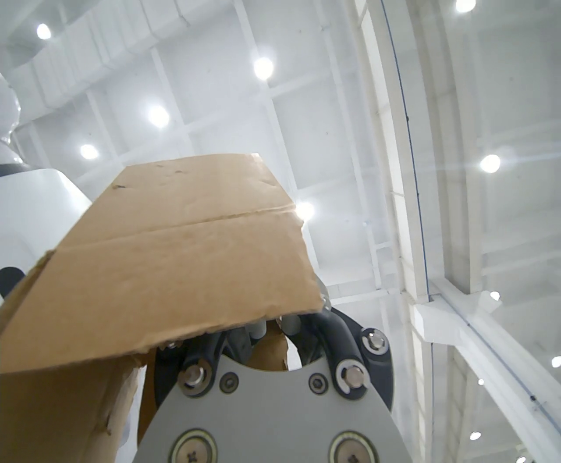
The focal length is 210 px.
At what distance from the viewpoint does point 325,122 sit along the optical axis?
15.936ft

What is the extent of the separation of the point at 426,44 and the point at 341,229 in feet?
13.418

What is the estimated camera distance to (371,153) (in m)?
4.782

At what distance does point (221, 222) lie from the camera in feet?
0.238

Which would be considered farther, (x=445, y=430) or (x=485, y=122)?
(x=445, y=430)

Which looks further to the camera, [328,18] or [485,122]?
[328,18]

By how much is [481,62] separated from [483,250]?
143.62 inches

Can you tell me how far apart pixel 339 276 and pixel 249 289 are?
6606mm

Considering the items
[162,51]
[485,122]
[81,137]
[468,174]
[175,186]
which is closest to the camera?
[175,186]

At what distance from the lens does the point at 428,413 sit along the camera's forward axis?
15.985 ft

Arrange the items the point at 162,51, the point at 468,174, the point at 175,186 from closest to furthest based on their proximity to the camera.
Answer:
the point at 175,186 → the point at 468,174 → the point at 162,51

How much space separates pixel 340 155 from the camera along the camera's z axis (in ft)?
16.656

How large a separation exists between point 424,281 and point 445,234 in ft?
3.943

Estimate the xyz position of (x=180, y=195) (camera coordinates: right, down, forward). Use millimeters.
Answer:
(-37, -17, 84)

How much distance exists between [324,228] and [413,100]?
334.7 centimetres

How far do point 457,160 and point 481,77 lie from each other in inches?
56.77

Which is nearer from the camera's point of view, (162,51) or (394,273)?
(162,51)

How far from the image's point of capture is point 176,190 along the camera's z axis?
0.286ft

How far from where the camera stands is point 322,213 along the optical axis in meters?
5.683

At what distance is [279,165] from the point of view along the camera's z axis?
5384mm

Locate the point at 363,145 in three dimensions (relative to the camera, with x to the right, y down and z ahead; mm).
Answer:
(2073, -2118, 4762)

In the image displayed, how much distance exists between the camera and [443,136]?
396.2cm

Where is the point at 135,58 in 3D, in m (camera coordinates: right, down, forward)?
(-3.228, -4.199, 4.589)
